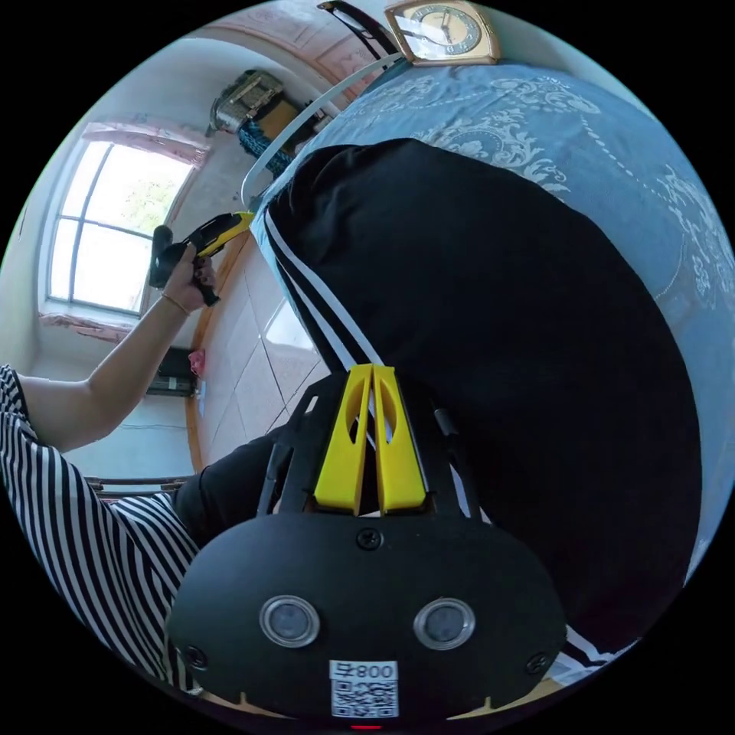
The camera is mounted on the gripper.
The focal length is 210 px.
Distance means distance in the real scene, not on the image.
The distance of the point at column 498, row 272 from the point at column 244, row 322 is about 2.24 m.
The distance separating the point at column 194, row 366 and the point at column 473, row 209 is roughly 3.72 m.
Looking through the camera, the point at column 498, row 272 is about 0.13 m away.
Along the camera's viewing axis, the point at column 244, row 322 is 1.87 m out.
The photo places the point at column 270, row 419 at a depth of 1.46 m.
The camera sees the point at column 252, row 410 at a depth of 1.63 m.
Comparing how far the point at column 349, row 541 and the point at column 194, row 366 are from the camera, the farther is the point at column 194, row 366.
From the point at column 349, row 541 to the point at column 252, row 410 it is 1.89 m.
